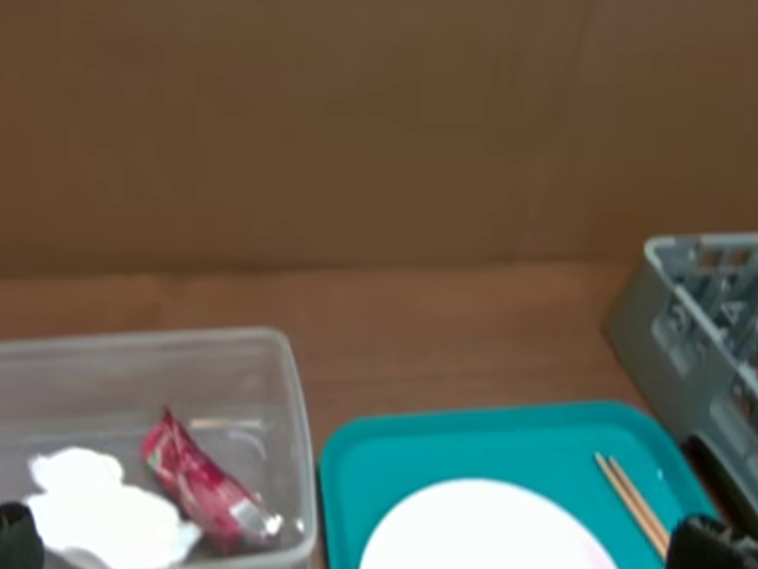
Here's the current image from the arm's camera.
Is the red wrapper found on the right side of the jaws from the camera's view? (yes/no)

No

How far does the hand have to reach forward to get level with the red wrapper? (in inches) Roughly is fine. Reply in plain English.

It's 11 inches.

